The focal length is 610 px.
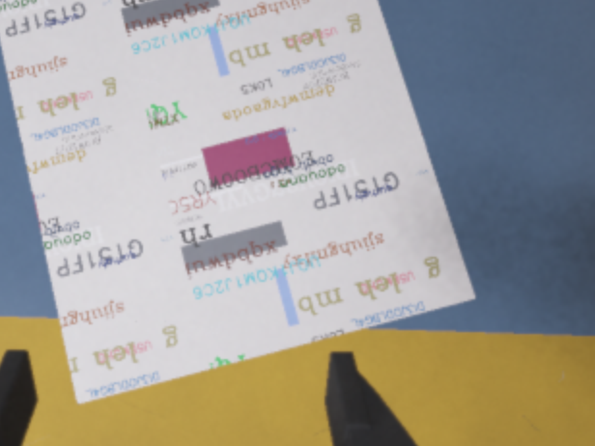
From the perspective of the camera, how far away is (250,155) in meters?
0.33

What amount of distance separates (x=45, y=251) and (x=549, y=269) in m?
0.26

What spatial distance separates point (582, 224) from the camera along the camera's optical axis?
0.34 meters

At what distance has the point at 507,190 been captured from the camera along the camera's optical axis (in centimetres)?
33.9

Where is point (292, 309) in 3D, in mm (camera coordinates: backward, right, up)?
(-319, -4, -45)

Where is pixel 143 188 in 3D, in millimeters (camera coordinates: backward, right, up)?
(-320, -83, 19)

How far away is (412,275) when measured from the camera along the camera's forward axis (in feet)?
1.07

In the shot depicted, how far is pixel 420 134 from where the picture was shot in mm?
339

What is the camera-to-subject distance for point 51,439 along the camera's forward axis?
29.8 cm

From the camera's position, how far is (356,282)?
32.4 cm

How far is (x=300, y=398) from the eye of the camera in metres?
0.31

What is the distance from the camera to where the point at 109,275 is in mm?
312

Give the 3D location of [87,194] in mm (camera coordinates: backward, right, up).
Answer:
(-317, -113, 16)
